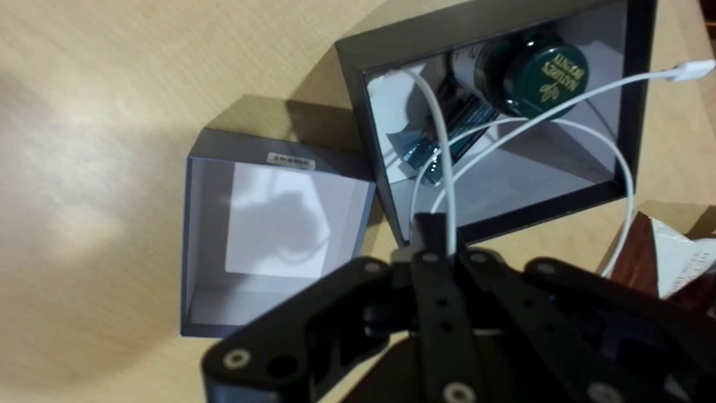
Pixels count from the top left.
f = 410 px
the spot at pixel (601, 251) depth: 17.0in
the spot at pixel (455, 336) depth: 3.4in
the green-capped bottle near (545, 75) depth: 8.2in
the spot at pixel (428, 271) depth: 4.8in
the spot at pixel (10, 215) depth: 12.3in
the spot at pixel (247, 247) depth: 14.0in
